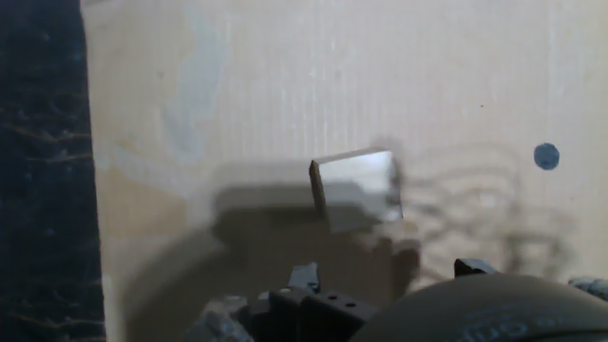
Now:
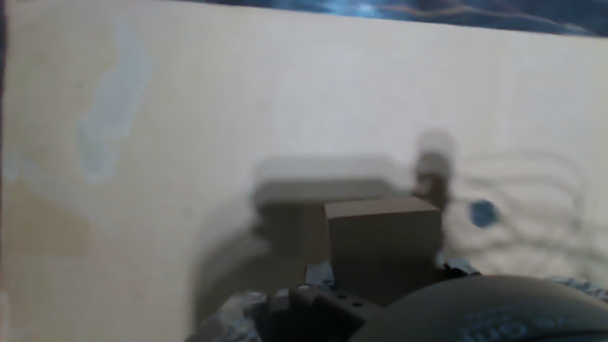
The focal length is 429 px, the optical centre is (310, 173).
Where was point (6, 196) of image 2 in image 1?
[100, 184]
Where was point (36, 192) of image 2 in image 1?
[130, 177]
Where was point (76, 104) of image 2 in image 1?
[160, 91]
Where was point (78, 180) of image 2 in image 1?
[168, 161]
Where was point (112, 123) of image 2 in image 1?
[195, 105]
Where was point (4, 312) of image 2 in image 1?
[107, 295]
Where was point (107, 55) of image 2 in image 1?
[185, 42]
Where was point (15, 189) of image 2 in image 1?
[109, 177]
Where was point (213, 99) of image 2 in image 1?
[285, 73]
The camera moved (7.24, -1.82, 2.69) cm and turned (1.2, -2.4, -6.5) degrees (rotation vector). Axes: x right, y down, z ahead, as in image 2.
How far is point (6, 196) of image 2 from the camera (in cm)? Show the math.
Match in image 1: (100, 184)
Lens distortion: small
With the camera's turn undone = (100, 184) rotated by (-1.2, 2.4, 6.5) degrees = (121, 170)
Shift in x = 121 - 6 = 115 px
Pixels from centre = 121 - 310 = -189 px
Depth = (focal length * move right - pixels from centre * move ahead) / shift = (429 * 7.24 - (-189) * 2.69) / 115 = (3105.96 - (-508.41)) / 115 = 3614.37 / 115 = 31.4 cm
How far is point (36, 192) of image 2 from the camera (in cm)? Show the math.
Match in image 1: (130, 177)
Lens distortion: small
With the camera's turn undone = (130, 177) rotated by (-1.2, 2.4, 6.5) degrees = (151, 167)
Shift in x = 151 - 36 = 115 px
Pixels from centre = 151 - 310 = -159 px
Depth = (focal length * move right - pixels from centre * move ahead) / shift = (429 * 7.24 - (-159) * 2.69) / 115 = (3105.96 - (-427.71)) / 115 = 3533.67 / 115 = 30.7 cm
